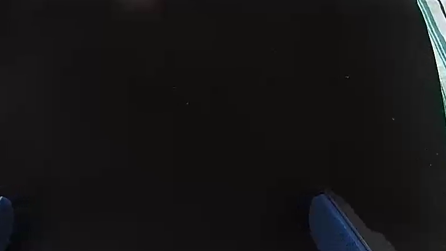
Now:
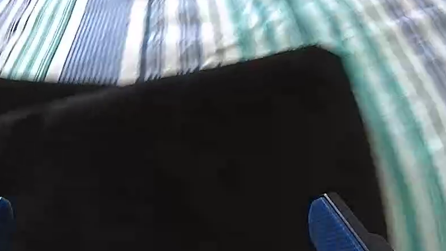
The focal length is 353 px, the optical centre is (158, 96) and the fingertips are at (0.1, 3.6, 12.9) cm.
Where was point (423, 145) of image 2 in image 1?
out of view
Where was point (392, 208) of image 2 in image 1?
out of view
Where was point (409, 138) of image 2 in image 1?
out of view
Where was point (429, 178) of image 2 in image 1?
out of view
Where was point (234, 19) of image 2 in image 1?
out of view
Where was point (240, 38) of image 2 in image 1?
out of view
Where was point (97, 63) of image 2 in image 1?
out of view
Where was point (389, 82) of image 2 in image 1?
[443, 48]
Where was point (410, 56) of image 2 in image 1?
out of view
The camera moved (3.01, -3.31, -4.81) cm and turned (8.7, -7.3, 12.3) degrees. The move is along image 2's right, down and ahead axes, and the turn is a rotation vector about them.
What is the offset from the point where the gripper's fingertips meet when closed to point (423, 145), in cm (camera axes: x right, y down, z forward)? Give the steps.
Same point in image 1: out of view, so can't triangulate
Depth ≈ 14.8 cm
Right of the camera ≈ 14.2 cm
Down from the camera ≈ 2.7 cm
From the fingertips = (right, down, depth) - fingertips = (14.2, 2.7, 14.8) - (0.1, 3.6, 12.9) = (14.1, -0.9, 1.9) cm
Between the fingers? no
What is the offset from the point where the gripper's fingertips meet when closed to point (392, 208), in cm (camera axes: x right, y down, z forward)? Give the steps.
Same point in image 1: out of view, so can't triangulate
Depth ≈ 13.6 cm
Right of the camera ≈ 11.2 cm
Down from the camera ≈ 5.4 cm
From the fingertips = (right, down, depth) - fingertips = (11.2, 5.4, 13.6) - (0.1, 3.6, 12.9) = (11.1, 1.8, 0.7) cm
Between the fingers? no
